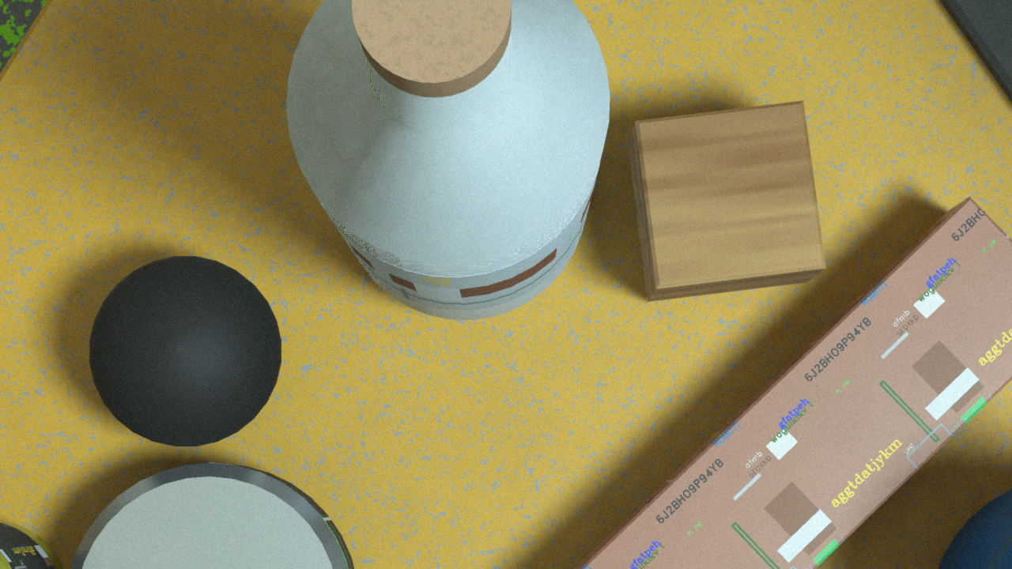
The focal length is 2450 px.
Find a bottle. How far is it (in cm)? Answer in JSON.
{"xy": [452, 142], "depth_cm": 52.4}
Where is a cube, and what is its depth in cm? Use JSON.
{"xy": [726, 201], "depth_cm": 71.0}
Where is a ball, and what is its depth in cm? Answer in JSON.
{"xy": [185, 351], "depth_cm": 69.9}
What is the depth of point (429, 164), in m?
0.532
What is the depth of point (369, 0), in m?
0.460
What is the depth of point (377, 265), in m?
0.641
